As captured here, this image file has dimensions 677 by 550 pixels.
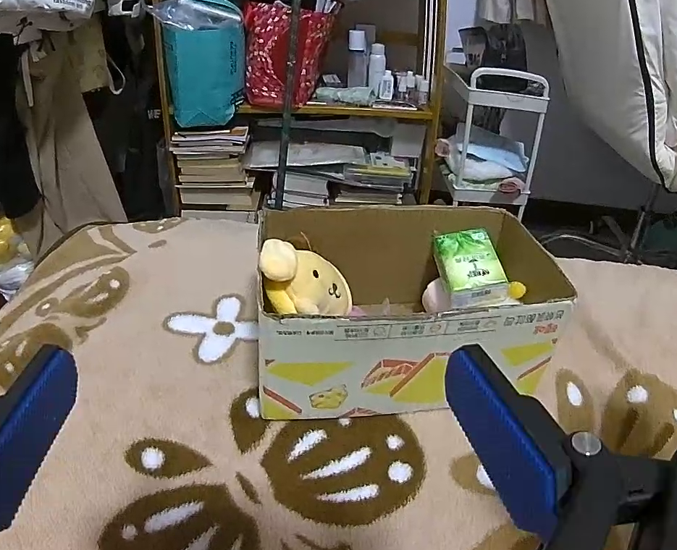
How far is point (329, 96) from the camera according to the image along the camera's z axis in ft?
3.440

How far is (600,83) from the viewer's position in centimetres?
80.1

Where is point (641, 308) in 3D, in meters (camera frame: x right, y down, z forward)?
(0.394, 0.055, 0.478)

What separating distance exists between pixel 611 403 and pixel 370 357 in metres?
0.265

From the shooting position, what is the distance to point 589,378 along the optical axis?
39.2cm

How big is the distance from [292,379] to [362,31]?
966 mm

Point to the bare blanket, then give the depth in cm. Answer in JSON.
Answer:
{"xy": [196, 473], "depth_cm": 28.9}

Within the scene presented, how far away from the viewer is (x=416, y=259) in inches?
17.11

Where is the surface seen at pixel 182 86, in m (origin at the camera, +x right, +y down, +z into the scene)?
(-0.355, -0.438, 0.928)

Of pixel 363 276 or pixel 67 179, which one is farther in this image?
pixel 67 179

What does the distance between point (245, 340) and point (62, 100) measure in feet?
2.802

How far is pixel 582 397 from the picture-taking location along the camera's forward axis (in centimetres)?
37.2

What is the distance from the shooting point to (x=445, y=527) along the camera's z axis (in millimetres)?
276

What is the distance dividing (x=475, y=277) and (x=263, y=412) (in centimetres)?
20.4

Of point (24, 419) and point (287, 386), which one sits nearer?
point (24, 419)

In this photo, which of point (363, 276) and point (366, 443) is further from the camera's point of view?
point (363, 276)

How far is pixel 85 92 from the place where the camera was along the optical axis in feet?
2.907

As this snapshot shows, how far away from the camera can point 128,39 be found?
0.995 metres
